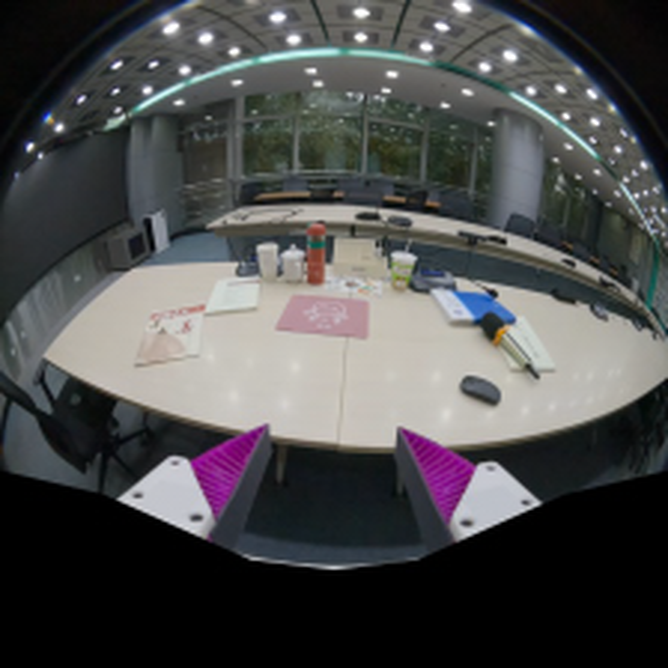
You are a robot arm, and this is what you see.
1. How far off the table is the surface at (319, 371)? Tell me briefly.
Relative to the table, the height of the surface at (319, 371) is 0.0 centimeters.
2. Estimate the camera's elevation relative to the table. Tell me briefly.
The lens's height over the table is 42.8 centimeters.
